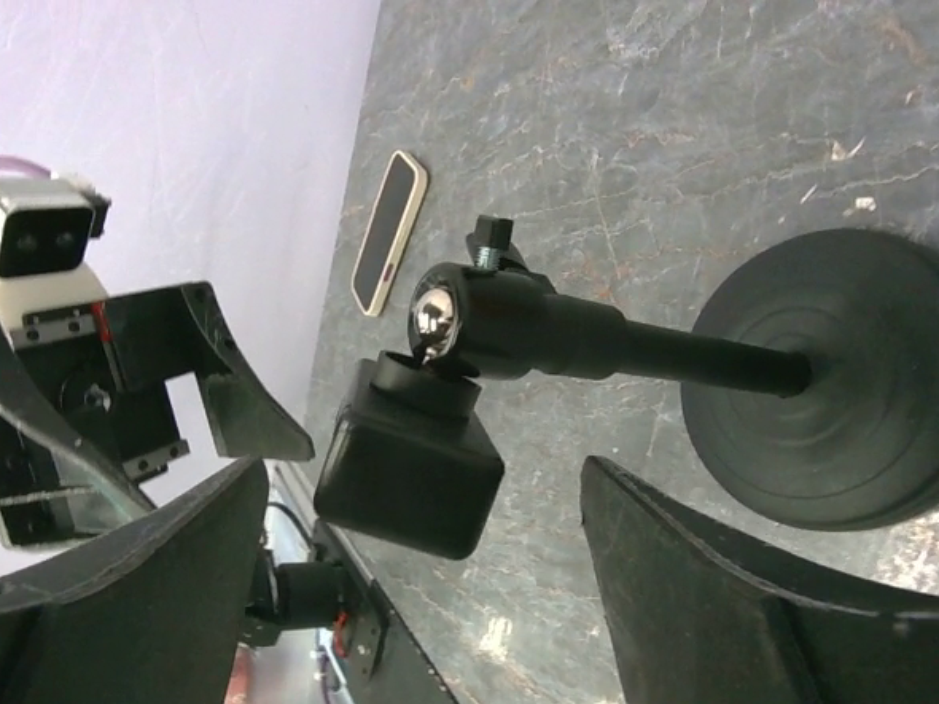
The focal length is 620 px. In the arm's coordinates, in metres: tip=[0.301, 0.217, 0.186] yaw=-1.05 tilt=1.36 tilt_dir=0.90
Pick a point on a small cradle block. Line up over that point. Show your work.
Small cradle block: pixel (405, 454)
Where the gripper would land: (805, 495)
Error right in the picture ≈ 0.020 m, ignoring height (the point only appears left of the landing spot because of the viewpoint)
Error up in the picture ≈ 0.000 m
Picture right, in the arm's axes = (cos(yaw), sin(yaw)) = (cos(-1.05), sin(-1.05)) = (0.498, -0.867)
Picture up, in the arm's axes = (-sin(yaw), cos(yaw)) = (0.867, 0.498)
Move = error right · picture right + error up · picture up = 0.020 · (0.498, -0.867) + 0.000 · (0.867, 0.498) = (0.010, -0.017) m
New position = tip + move = (0.301, 0.217) + (0.010, -0.017) = (0.311, 0.200) m
Distance to move = √(0.010² + (-0.017)²) = 0.01972 m
Lined up to begin with (within 0.02 m)? 0.01972 < 0.02, so yes
